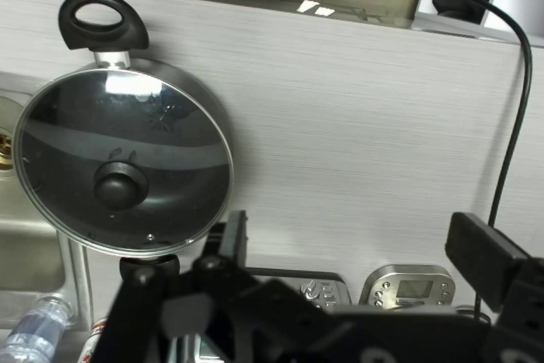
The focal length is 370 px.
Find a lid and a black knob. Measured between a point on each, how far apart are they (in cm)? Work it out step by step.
Lid: at (122, 153), depth ≈ 40.8 cm
Black knob: at (120, 179), depth ≈ 38.7 cm
Gap in the image plane ≈ 3.0 cm
Depth gap = 40.8 - 38.7 = 2.1 cm
Total distance = √(gap in the image plane² + depth gap²) = √(3.0² + 2.1²) = 3.7 cm
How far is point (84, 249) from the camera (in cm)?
61.6
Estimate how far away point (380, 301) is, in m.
0.662
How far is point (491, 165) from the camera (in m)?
0.570
